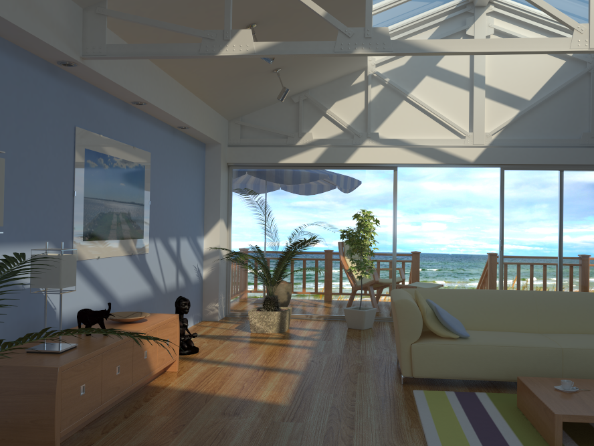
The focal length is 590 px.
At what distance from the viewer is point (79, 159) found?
13.9 feet

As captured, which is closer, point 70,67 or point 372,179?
point 70,67

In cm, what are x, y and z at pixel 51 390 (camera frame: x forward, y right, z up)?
(295, -121, -82)

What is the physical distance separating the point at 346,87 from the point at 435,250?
7.22 meters

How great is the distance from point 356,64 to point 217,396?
15.4 feet

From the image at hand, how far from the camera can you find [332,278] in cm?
765

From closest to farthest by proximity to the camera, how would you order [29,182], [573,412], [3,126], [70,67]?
[573,412] < [3,126] < [29,182] < [70,67]

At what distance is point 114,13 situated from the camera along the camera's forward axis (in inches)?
150

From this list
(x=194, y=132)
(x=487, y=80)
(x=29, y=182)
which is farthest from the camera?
(x=487, y=80)

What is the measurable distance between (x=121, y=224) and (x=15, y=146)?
155 cm

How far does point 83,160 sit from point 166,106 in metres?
1.35

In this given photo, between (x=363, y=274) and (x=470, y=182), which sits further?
(x=470, y=182)

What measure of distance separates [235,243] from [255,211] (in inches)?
19.3

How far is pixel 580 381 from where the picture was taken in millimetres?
3765

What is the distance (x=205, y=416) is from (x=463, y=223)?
11.1 meters

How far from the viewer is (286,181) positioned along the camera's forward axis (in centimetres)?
774

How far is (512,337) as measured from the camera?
4.46 metres

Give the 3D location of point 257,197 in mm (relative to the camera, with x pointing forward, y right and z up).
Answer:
(7784, -520, 338)

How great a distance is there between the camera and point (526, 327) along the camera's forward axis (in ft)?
16.0

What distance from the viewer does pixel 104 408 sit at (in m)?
3.48

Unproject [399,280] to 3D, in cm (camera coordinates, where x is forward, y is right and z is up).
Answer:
(865, 150, -85)

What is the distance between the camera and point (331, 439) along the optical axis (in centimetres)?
328
